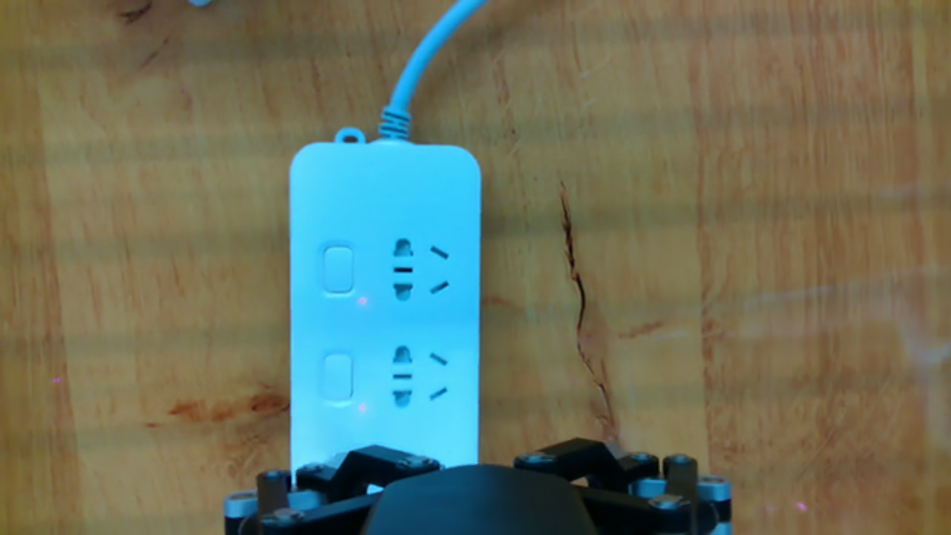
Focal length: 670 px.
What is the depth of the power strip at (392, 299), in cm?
26.0
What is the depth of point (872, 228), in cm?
30.4
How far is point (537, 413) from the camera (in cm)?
30.0
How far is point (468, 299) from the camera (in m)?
0.266
